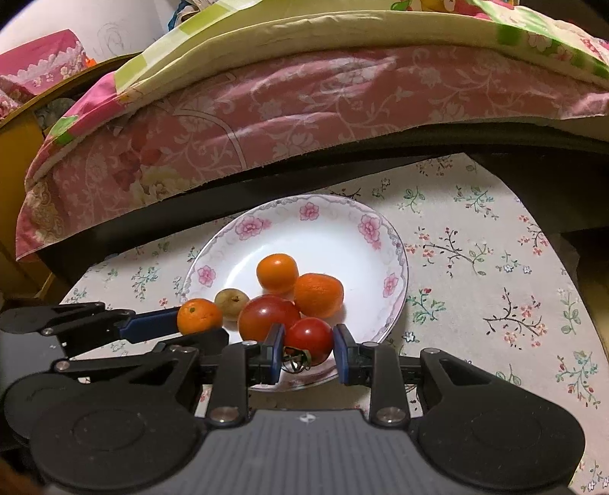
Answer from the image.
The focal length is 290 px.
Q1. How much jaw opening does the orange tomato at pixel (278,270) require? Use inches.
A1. I'd put it at 1.2in.

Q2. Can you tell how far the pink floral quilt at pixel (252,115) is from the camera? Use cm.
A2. The depth is 24.8cm.

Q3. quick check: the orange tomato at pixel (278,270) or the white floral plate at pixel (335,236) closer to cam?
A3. Looks like the orange tomato.

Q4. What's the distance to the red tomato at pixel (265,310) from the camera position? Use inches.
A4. Somewhere near 7.1in.

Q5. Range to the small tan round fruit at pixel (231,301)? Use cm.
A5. I'd estimate 21.0cm.

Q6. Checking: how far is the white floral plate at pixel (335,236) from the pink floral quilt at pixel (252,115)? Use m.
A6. Estimated: 0.143m.

